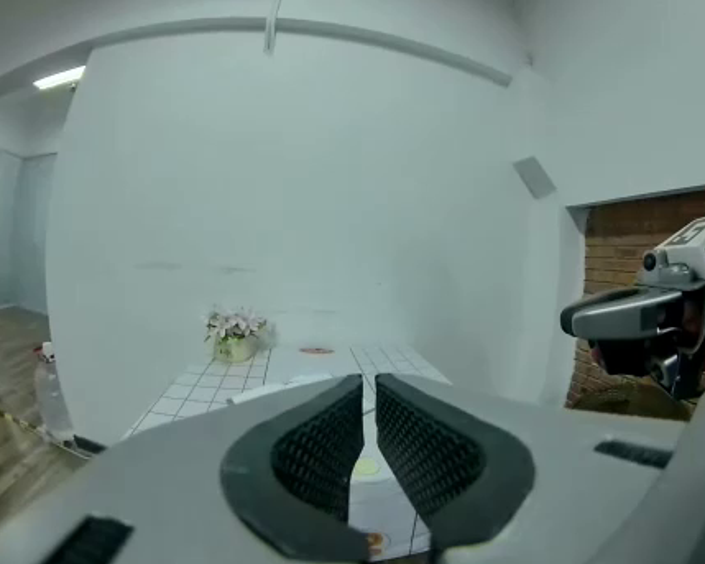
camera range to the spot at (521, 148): 1.029 m
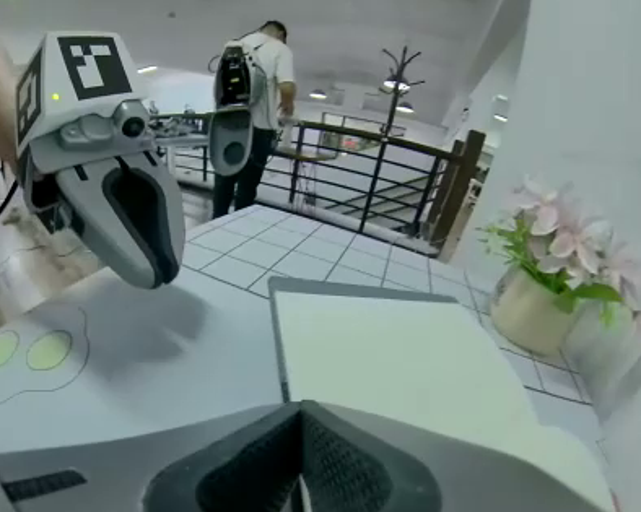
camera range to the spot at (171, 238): 0.173 m
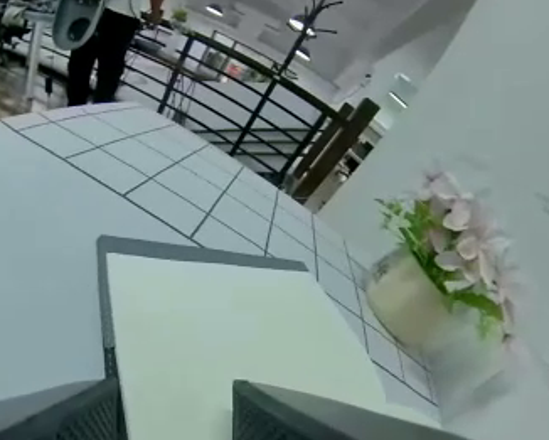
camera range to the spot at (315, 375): 0.154 m
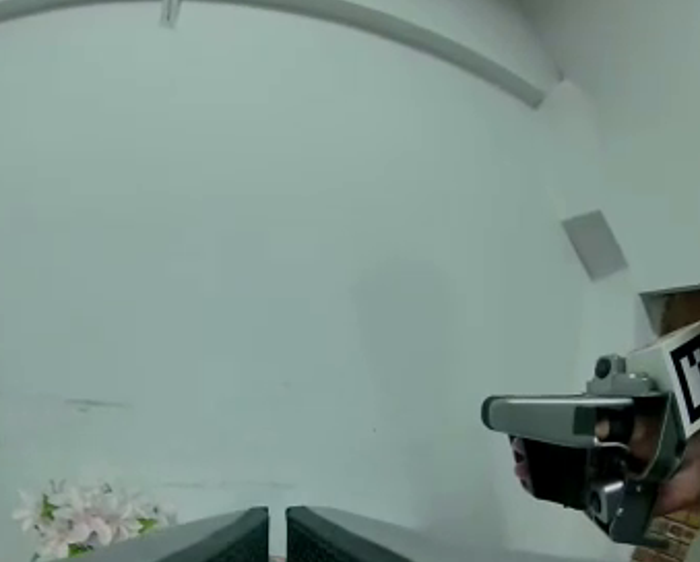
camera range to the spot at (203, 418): 0.490 m
